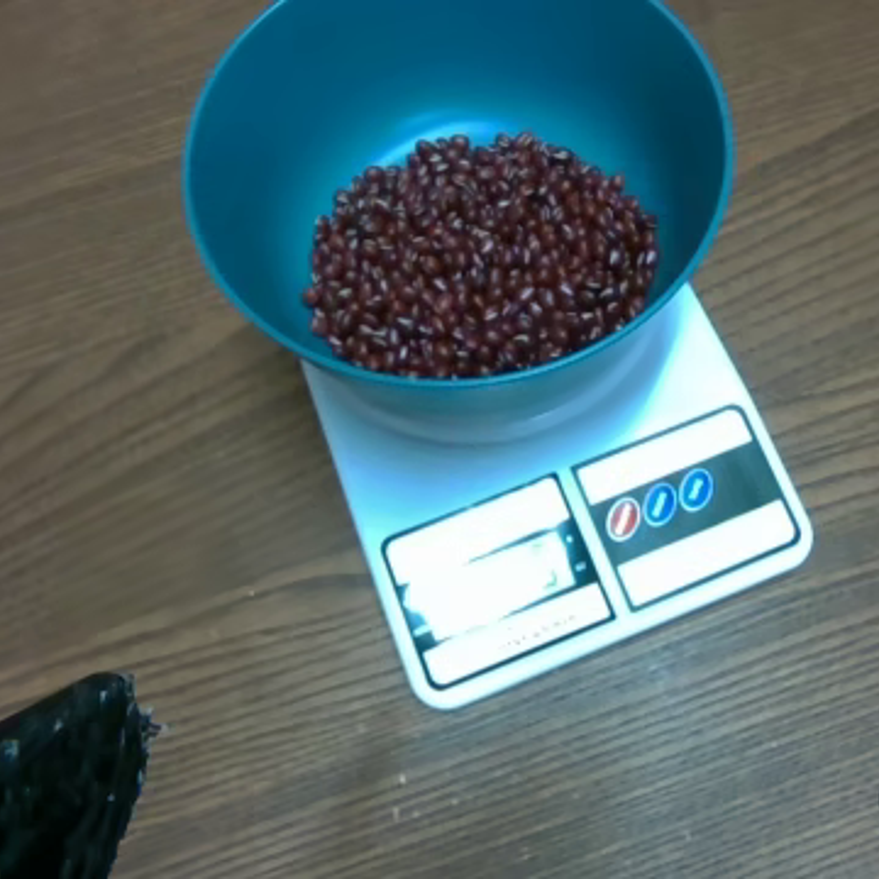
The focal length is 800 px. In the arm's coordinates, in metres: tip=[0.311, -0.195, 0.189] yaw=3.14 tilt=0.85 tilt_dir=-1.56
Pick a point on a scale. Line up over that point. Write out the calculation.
Scale: pixel (726, 418)
Where the gripper would land: (533, 751)
Offset right in the image ≈ 0.070 m
Offset up in the image ≈ 0.115 m
Image right, in the arm's axes = (cos(yaw), sin(yaw)) = (cos(3.14), sin(3.14)) = (-1.000, 0.002)
Image up, in the arm's axes = (-sin(yaw), cos(yaw)) = (-0.002, -1.000)
Move = offset right · image right + offset up · image up = 0.070 · (-1.000, 0.002) + 0.115 · (-0.002, -1.000) = (-0.070, -0.115) m
Goal = tip + move = (0.311, -0.195) + (-0.070, -0.115) = (0.241, -0.310) m
Length of the move = √((-0.070)² + (-0.115)²) = 0.135 m
Lined up to begin with (within 0.02 m)? 0.135 ≥ 0.02, so no
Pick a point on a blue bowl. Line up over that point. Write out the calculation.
Blue bowl: pixel (455, 72)
Where the gripper would land: (533, 751)
Offset right in the image ≈ -0.031 m
Offset up in the image ≈ 0.242 m
Image right, in the arm's axes = (cos(yaw), sin(yaw)) = (cos(3.14), sin(3.14)) = (-1.000, 0.002)
Image up, in the arm's axes = (-sin(yaw), cos(yaw)) = (-0.002, -1.000)
Move = offset right · image right + offset up · image up = -0.031 · (-1.000, 0.002) + 0.242 · (-0.002, -1.000) = (0.031, -0.242) m
Goal = tip + move = (0.311, -0.195) + (0.031, -0.242) = (0.342, -0.437) m
Length of the move = √(0.031² + (-0.242)²) = 0.244 m
Lined up to begin with (within 0.02 m)? 0.244 ≥ 0.02, so no
